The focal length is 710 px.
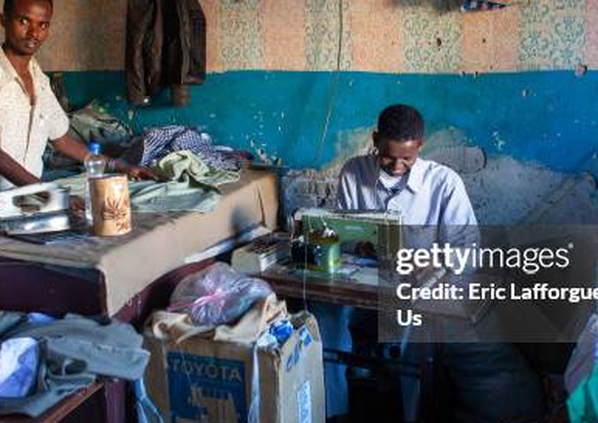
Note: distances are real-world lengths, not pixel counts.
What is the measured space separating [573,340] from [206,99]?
7.29ft

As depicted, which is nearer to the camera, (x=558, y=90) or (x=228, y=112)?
(x=558, y=90)

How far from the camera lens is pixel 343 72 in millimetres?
3573

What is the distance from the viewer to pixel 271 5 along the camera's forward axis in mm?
3657

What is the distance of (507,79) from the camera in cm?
324

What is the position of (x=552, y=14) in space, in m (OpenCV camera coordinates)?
(1.11, -0.86, 3.10)

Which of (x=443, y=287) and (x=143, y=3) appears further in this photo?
(x=143, y=3)

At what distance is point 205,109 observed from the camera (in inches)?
156

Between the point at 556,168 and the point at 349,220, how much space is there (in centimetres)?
124

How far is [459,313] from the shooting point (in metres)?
2.25

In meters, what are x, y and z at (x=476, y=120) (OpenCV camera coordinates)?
(0.83, -0.43, 3.34)

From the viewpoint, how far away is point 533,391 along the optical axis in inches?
119

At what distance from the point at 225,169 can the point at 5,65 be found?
1.16 m

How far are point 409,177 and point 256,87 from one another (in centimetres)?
131

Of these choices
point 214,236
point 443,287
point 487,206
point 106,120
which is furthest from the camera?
point 106,120

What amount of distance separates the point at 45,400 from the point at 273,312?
0.82 meters

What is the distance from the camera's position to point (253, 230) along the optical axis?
3.22 meters

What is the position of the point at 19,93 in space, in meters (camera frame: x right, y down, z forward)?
(-1.08, -0.45, 2.71)

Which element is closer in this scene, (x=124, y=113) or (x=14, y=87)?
(x=14, y=87)

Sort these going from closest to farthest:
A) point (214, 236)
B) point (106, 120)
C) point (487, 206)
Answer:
point (214, 236) → point (487, 206) → point (106, 120)

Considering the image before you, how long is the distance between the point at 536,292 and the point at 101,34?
2.77m

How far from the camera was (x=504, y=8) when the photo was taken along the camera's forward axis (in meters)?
3.18

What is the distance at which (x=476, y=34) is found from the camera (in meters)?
3.26
